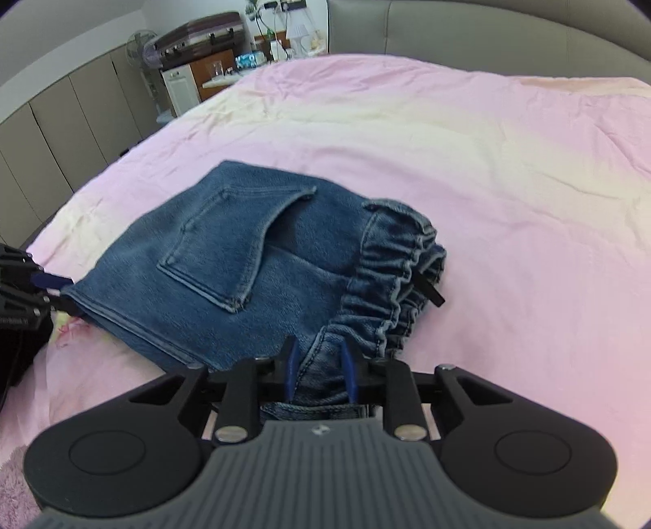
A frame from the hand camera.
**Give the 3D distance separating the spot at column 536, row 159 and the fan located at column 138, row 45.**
About 269.8 cm

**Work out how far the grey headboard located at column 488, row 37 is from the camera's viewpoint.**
About 60.4 cm

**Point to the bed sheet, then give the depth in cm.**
column 488, row 183, 31.5 cm

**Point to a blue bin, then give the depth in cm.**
Not in view

